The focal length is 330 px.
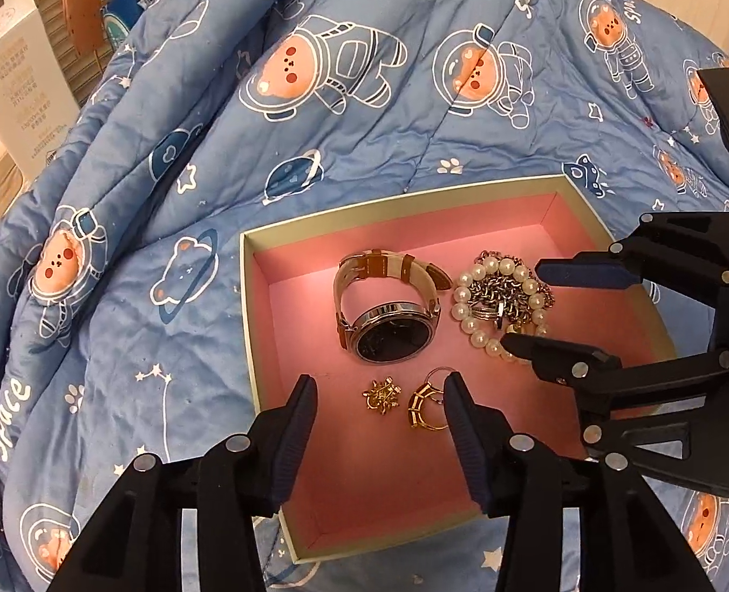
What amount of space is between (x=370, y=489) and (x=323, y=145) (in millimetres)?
223

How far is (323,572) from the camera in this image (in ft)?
0.375

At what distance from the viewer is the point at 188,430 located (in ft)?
0.476

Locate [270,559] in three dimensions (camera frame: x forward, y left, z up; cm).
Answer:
(11.6, 4.7, -12.6)

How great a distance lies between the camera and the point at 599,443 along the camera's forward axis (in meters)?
0.080

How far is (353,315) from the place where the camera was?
18.4cm

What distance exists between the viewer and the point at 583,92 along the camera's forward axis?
0.786 ft

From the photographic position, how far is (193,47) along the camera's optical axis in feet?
0.490

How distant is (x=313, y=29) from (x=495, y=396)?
9.85 inches

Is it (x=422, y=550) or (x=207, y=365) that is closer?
(x=422, y=550)

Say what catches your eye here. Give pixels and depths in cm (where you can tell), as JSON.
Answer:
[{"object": "blue astronaut-bear quilt", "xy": [328, 67], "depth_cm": 17.4}, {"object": "gold brooch", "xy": [381, 394], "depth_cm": 16.0}, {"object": "pink-lined box", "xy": [253, 309]}, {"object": "watch", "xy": [391, 331], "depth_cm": 14.8}]

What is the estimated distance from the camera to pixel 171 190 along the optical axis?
201 mm

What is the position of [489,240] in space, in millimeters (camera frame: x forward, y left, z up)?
(206, -82, 37)

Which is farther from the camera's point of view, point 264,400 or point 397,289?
point 397,289

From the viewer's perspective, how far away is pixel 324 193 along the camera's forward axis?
0.225 meters

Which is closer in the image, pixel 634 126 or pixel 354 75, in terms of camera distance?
pixel 354 75

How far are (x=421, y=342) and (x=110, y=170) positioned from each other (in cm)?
21.4

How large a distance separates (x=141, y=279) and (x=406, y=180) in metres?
0.202
